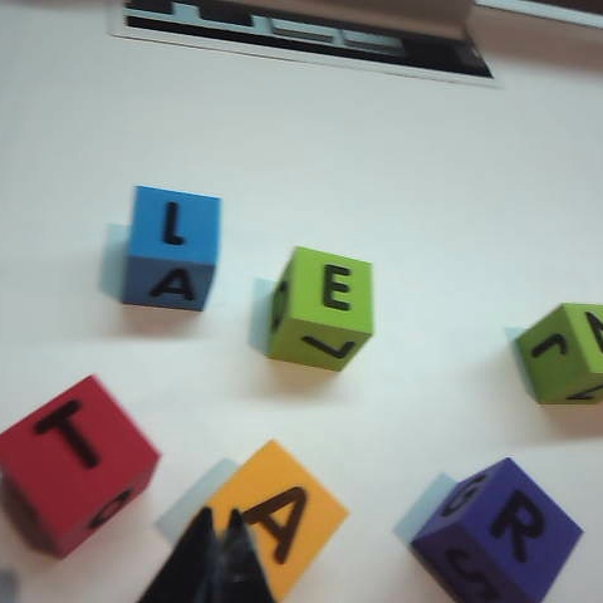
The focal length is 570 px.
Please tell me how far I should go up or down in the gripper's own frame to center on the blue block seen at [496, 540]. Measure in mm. 154 millimetres down.
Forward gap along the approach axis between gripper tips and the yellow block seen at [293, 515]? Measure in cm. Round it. 11 centimetres.
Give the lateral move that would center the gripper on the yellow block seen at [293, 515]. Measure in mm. 17 millimetres to the right.
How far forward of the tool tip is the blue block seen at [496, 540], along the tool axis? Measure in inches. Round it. 5 inches.
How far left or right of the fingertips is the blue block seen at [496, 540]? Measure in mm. 115 millimetres to the right.
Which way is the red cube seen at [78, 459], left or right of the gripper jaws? Left.
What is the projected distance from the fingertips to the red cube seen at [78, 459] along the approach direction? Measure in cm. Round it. 11 centimetres.
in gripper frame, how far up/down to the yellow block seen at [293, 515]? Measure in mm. 128 millimetres down.
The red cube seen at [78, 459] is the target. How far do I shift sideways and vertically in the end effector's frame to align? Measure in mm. 75 millimetres to the left and 96 millimetres down.
